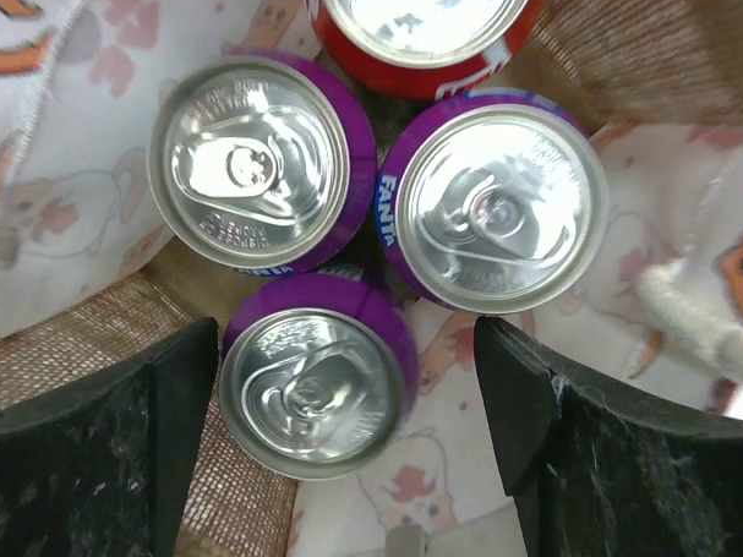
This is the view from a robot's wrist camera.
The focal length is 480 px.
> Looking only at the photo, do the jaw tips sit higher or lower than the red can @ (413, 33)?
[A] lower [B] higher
A
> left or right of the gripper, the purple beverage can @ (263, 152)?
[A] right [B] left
B
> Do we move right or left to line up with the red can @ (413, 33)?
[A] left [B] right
B
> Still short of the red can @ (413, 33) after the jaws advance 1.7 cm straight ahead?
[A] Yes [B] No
A
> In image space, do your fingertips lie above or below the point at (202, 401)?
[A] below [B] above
B
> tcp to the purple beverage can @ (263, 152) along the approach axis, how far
0.8 in
